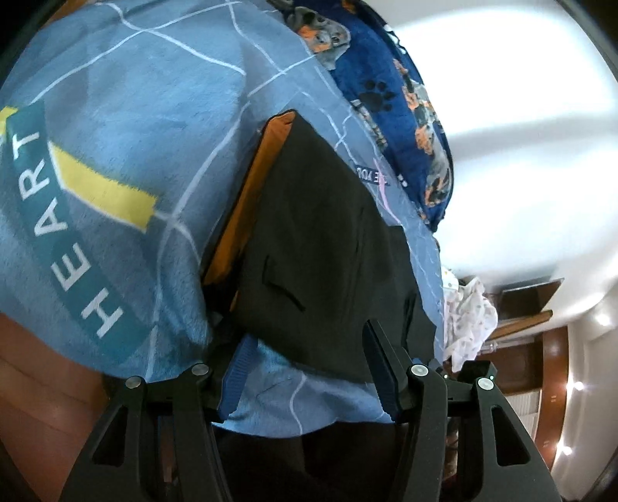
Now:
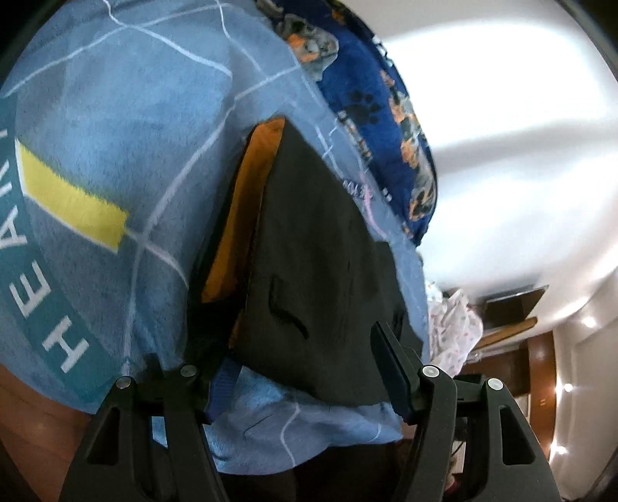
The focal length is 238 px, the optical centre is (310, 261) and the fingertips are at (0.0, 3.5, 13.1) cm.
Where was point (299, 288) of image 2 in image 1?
[299, 270]
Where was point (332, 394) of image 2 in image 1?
[336, 369]
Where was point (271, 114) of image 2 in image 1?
[283, 107]
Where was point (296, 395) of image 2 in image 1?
[304, 364]
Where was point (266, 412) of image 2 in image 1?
[276, 379]
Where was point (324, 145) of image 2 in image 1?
[338, 133]
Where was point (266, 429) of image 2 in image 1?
[276, 395]
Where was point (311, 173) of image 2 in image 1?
[317, 164]
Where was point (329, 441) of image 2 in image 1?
[336, 415]
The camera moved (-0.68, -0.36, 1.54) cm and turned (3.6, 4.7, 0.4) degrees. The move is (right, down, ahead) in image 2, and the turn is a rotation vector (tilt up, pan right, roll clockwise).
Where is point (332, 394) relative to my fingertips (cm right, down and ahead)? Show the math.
Same point in image 1: (336, 369)
Lens distortion: too large to triangulate
Estimated depth ≈ 15.0 cm
Right of the camera ≈ 1.6 cm
Down from the camera ≈ 9.5 cm
Offset = (right, down, depth) - fingertips = (1.6, 9.5, 15.0) - (0.0, 3.5, 13.1) = (1.6, 6.0, 1.9) cm
Would the fingertips close on that exact spot? no
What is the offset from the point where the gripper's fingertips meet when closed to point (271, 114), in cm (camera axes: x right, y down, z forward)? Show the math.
Same point in image 1: (283, 107)
Lens distortion: too large to triangulate
Estimated depth ≈ 19.2 cm
Right of the camera ≈ -3.7 cm
Down from the camera ≈ -14.0 cm
Offset = (right, down, depth) - fingertips = (-3.7, -14.0, 19.2) - (0.0, 3.5, 13.1) = (-3.7, -17.5, 6.1) cm
Would the fingertips close on that exact spot? no
